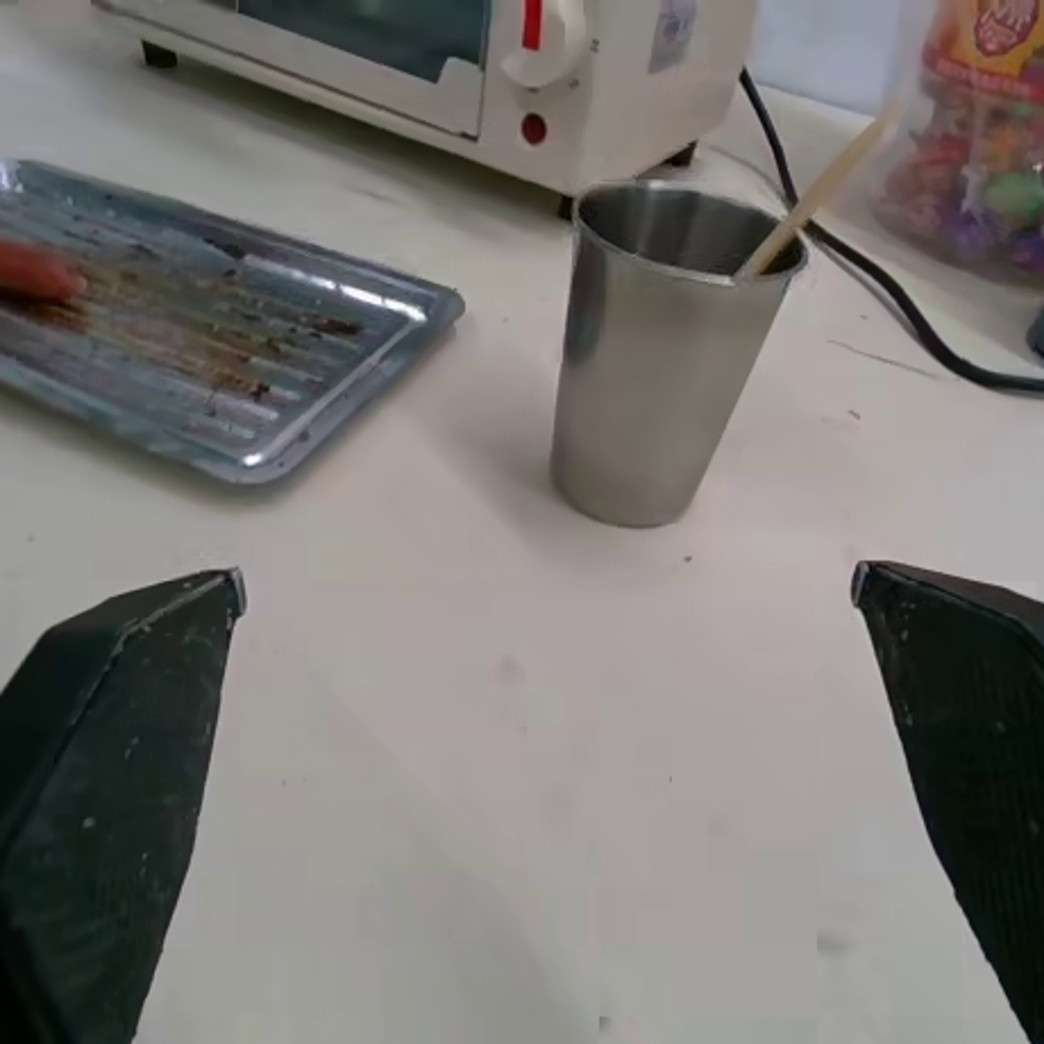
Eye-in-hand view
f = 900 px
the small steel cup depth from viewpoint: 9.3 in
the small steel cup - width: 2.1 in
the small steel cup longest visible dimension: 3.9 in
